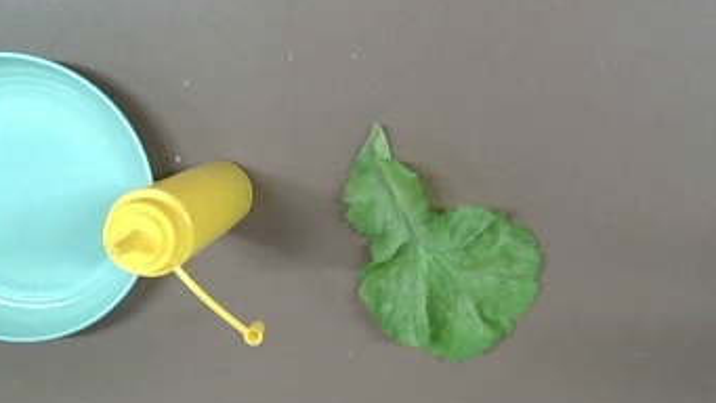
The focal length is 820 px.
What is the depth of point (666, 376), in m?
0.571
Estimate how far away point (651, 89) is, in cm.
54.4
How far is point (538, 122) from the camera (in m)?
0.550
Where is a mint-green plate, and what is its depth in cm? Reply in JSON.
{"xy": [3, 160], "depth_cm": 56.0}
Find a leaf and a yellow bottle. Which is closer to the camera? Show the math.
Leaf: at (450, 278), depth ≈ 55.6 cm
Yellow bottle: at (156, 225), depth ≈ 41.3 cm
Depths: 41.3 < 55.6
Closer to the camera: yellow bottle
